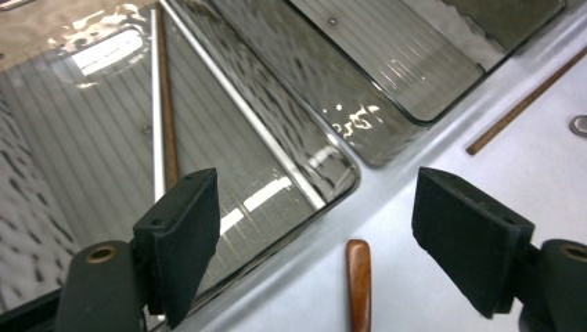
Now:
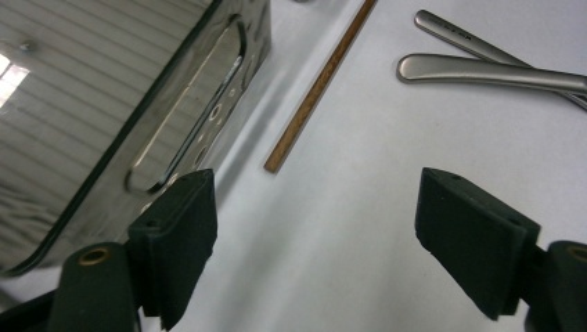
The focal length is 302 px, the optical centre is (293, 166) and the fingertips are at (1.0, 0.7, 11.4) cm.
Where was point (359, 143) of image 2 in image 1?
[533, 159]
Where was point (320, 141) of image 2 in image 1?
[506, 148]
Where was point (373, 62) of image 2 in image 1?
[553, 112]
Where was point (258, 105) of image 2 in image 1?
[468, 109]
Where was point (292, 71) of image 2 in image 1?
[495, 97]
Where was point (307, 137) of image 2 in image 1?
[498, 141]
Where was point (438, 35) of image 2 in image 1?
out of view
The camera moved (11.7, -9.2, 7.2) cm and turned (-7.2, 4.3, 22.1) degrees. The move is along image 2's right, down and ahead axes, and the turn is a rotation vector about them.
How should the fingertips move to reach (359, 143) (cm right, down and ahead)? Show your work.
Match in image 1: (533, 159)
Lens distortion: small
With the camera's turn undone = (533, 159) rotated by (7.2, -4.3, -22.1) degrees = (478, 39)
Disparity in x = 478 − 359 = 119 px
Pixels from centre = 478 − 293 = 185 px
Depth = (focal length × move right − pixels from centre × move ahead) ÷ disparity = (302 × 11.7 − 185 × 7.2) ÷ 119 = (3533.4 − 1332) ÷ 119 = 2201.4 ÷ 119 = 18.5 cm
Right of the camera = (x − centre x) × depth ÷ focal length = (359 − 293) × 18.5 ÷ 302 = 4.0 cm
Down from the camera = (y − centre y) × depth ÷ focal length = (143 − 166) × 18.5 ÷ 302 = -1.4 cm
Offset = (right, down, depth) − fingertips = (4.0, -1.4, 18.5) − (1.0, 0.7, 11.4) = (3.0, -2.1, 7.1) cm
If I closed now, would that point be between the fingertips? no
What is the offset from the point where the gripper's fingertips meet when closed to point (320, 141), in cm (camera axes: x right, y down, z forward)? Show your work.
Match in image 1: (506, 148)
Lens distortion: small
With the camera's turn undone = (506, 148) rotated by (7.2, -4.3, -22.1) degrees = (451, 38)
Disparity in x = 451 − 320 = 131 px
Pixels from centre = 451 − 293 = 158 px
Depth = (focal length × move right − pixels from centre × move ahead) ÷ disparity = (302 × 11.7 − 158 × 7.2) ÷ 131 = (3533.4 − 1137.6) ÷ 131 = 2395.8 ÷ 131 = 18.3 cm
Right of the camera = (x − centre x) × depth ÷ focal length = (320 − 293) × 18.3 ÷ 302 = 1.6 cm
Down from the camera = (y − centre y) × depth ÷ focal length = (141 − 166) × 18.3 ÷ 302 = -1.5 cm
Offset = (right, down, depth) − fingertips = (1.6, -1.5, 18.3) − (1.0, 0.7, 11.4) = (0.6, -2.2, 6.9) cm
If I closed now, would that point be between the fingertips? no
